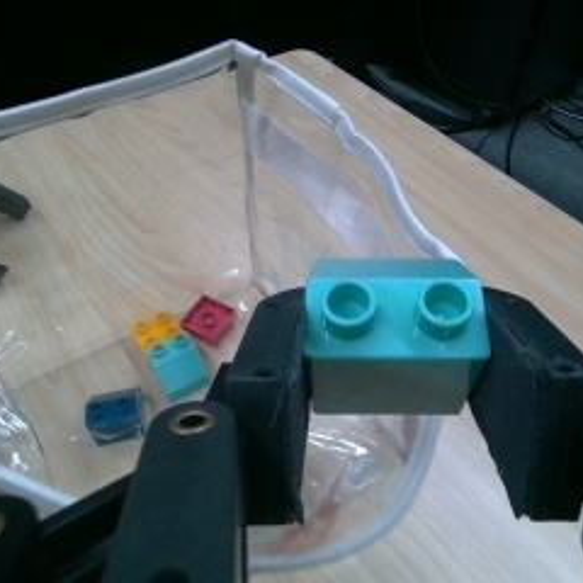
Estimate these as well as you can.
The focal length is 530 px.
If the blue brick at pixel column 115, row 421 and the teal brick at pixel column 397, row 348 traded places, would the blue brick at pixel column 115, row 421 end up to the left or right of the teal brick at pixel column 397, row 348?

right

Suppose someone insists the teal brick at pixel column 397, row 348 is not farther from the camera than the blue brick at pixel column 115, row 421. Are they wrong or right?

right

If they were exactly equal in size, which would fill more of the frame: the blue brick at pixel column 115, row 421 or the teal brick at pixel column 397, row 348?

the teal brick

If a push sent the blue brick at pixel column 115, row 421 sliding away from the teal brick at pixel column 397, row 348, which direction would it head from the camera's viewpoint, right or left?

left

